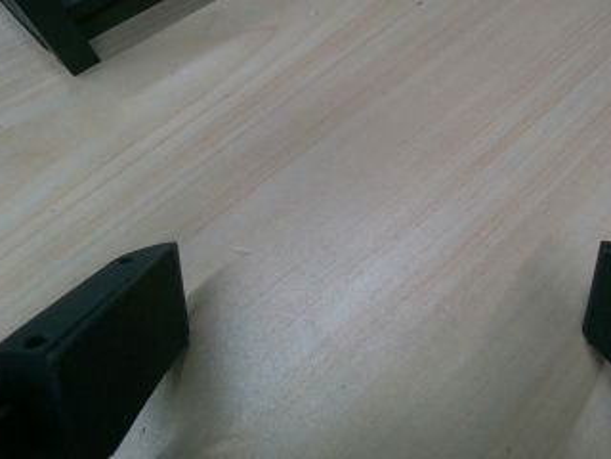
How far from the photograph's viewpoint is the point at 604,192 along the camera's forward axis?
146 millimetres

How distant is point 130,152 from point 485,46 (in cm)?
16.2

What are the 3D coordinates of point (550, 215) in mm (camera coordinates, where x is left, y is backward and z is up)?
(-90, -143, 5)

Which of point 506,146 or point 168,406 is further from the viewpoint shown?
point 506,146

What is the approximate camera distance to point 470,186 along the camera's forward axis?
151mm

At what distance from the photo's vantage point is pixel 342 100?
0.174 meters

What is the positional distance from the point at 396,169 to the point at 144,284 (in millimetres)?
104

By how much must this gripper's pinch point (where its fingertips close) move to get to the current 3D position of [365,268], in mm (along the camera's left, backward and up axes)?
(-1, -29, -6)

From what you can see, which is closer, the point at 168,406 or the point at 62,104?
the point at 168,406

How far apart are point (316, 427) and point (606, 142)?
15.4cm

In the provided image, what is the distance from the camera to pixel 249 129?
171 millimetres

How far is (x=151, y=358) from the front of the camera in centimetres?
8.5

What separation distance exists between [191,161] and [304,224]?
5.3 cm

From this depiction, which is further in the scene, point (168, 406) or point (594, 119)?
point (594, 119)

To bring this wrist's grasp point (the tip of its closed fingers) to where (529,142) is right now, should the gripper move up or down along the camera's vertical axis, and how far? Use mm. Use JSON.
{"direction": "up", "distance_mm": 43}

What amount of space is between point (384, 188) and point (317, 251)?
0.115 ft

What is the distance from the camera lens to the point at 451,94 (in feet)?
0.563

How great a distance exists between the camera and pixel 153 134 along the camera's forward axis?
0.175m

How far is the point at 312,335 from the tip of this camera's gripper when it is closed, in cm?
3.8

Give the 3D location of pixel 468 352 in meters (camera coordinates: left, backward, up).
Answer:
(-0.051, -0.125, -0.038)

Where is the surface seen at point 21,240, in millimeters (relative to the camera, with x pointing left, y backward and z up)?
(100, -156, -4)

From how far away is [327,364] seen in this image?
127 mm

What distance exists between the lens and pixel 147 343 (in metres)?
0.085

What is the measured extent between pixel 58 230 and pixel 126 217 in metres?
0.024

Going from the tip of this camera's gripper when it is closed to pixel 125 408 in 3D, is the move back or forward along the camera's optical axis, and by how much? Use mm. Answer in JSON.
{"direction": "back", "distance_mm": 34}
